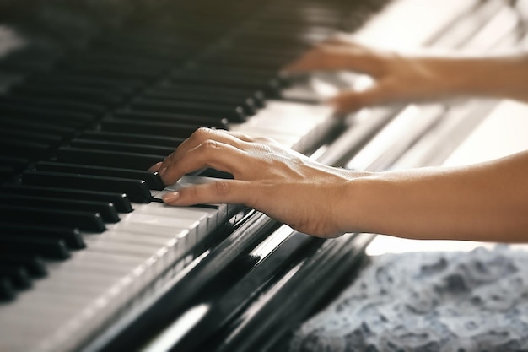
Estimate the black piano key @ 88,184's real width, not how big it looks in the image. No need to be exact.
1 cm
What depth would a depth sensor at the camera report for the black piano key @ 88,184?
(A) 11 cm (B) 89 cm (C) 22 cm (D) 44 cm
(B) 89 cm
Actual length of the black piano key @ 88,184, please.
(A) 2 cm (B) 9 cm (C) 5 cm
(B) 9 cm
